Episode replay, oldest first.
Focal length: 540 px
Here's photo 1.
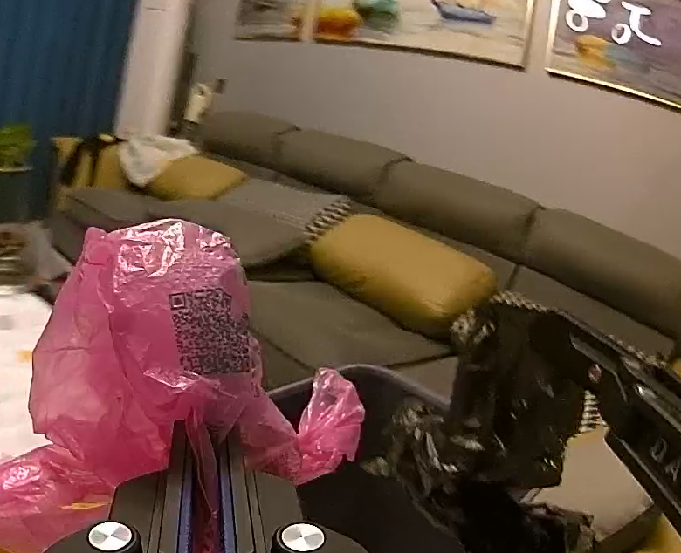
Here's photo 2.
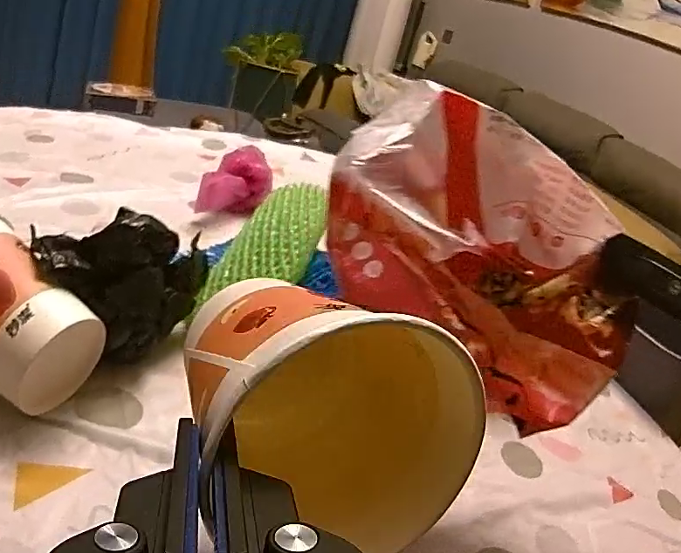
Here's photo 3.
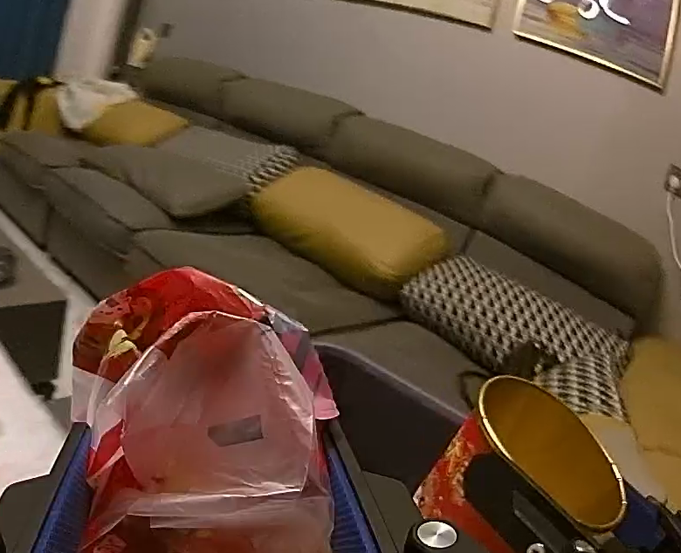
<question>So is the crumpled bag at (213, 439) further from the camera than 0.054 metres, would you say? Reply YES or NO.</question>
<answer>YES</answer>
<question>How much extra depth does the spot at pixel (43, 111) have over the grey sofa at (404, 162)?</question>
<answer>0.38 metres</answer>
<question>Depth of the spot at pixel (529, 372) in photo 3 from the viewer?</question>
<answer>1.09 metres</answer>
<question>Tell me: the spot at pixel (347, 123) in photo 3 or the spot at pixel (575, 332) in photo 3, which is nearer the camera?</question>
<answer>The spot at pixel (575, 332) in photo 3</answer>
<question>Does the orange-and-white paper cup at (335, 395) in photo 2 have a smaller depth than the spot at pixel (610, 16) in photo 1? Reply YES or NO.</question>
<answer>YES</answer>
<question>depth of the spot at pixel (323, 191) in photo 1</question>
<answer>2.38 metres</answer>
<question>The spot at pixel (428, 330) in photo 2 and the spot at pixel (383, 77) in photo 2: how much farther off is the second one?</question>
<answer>2.78 metres</answer>
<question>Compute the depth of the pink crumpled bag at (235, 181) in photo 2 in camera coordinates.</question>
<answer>0.46 metres</answer>
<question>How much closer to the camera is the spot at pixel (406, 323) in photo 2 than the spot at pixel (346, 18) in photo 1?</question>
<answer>2.35 metres</answer>
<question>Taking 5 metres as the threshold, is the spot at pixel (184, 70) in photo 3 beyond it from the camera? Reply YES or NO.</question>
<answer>NO</answer>
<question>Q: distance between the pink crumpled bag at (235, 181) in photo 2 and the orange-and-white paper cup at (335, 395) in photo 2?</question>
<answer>0.33 metres</answer>
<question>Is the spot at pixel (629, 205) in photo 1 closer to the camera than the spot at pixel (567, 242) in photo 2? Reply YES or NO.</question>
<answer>NO</answer>
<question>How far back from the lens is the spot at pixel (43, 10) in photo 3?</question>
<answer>2.61 metres</answer>
